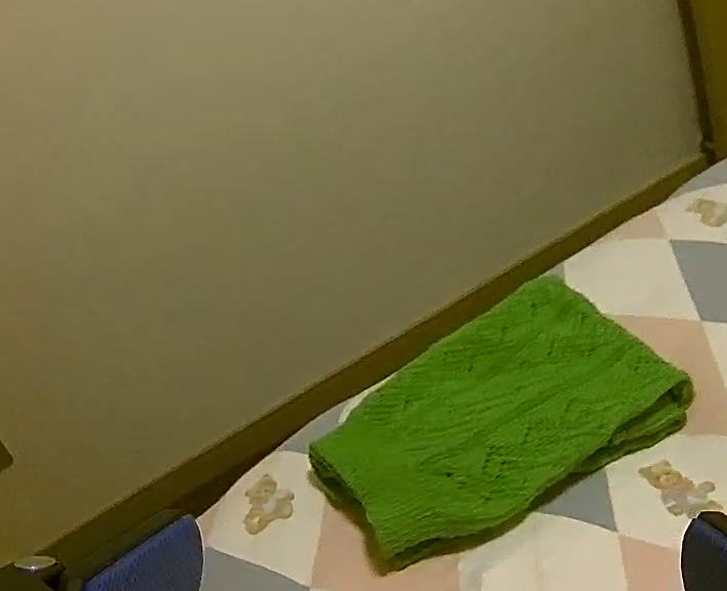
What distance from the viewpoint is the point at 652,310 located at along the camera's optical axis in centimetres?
69.9

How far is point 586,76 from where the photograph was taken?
5.548ft

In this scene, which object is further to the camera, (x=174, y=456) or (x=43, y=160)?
(x=174, y=456)

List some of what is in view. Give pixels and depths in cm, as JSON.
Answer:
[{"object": "green knitted garment", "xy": [505, 421], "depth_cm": 59.2}]

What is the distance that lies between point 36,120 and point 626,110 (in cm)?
133.7

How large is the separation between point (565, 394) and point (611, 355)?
5.6cm

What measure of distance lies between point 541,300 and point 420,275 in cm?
102.6

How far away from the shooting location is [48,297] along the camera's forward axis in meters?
1.389

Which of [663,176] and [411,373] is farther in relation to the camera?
[663,176]

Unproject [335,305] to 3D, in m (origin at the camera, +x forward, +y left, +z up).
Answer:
(1.653, 0.060, -0.021)

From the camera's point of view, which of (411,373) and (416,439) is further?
(411,373)

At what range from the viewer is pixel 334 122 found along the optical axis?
1.502m

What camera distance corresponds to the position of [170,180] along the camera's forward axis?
4.631 feet

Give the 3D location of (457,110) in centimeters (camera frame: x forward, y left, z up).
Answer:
(159.8, -19.6, 39.7)

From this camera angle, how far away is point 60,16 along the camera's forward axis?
1.223m

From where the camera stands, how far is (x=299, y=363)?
1.666 m

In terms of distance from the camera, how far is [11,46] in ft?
3.954

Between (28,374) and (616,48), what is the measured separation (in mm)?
1490
